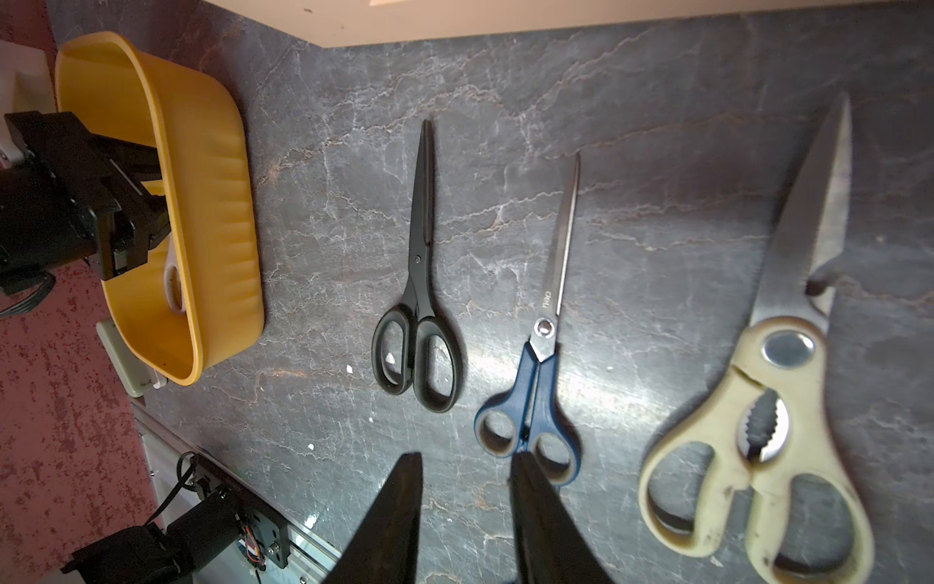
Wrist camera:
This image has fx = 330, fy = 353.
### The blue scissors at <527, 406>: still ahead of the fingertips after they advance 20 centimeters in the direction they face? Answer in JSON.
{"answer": false}

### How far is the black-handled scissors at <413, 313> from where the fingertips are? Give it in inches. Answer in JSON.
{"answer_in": 5.3}

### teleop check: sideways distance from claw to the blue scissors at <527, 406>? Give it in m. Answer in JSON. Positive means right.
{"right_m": 0.038}

